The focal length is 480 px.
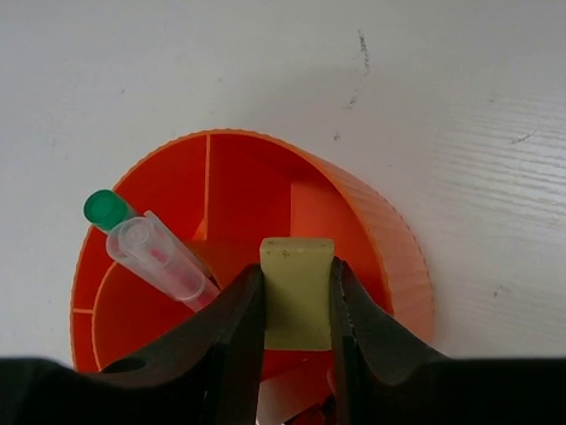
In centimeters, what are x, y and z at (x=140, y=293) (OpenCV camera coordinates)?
(-5.4, 3.1, 18.6)

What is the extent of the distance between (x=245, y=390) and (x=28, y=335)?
0.338 metres

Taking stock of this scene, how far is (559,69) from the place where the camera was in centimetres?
21.4

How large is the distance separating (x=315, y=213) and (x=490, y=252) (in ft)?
0.287

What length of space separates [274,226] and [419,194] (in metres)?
0.076

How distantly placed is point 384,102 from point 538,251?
109 mm

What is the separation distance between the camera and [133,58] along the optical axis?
35.1 cm

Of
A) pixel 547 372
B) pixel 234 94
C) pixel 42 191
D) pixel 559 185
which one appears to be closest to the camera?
pixel 547 372

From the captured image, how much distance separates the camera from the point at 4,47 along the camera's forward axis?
42.9 centimetres

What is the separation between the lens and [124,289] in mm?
182

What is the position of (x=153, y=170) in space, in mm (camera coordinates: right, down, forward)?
(-55, -18, 207)

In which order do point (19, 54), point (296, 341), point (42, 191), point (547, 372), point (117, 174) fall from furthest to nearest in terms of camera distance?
point (19, 54)
point (42, 191)
point (117, 174)
point (296, 341)
point (547, 372)

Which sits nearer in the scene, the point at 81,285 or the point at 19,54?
the point at 81,285

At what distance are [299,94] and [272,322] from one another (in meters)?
0.172

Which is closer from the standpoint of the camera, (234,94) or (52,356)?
(234,94)

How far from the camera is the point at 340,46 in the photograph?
270 millimetres

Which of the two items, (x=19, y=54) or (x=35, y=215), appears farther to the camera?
(x=19, y=54)

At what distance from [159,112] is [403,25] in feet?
0.566

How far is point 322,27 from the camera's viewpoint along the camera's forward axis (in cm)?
27.7

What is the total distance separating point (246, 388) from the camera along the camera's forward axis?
0.106m

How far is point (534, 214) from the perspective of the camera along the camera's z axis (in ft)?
0.703

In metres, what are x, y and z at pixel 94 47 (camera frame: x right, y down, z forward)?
(-0.143, -0.126, 0.372)

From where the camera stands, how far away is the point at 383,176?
9.90 inches
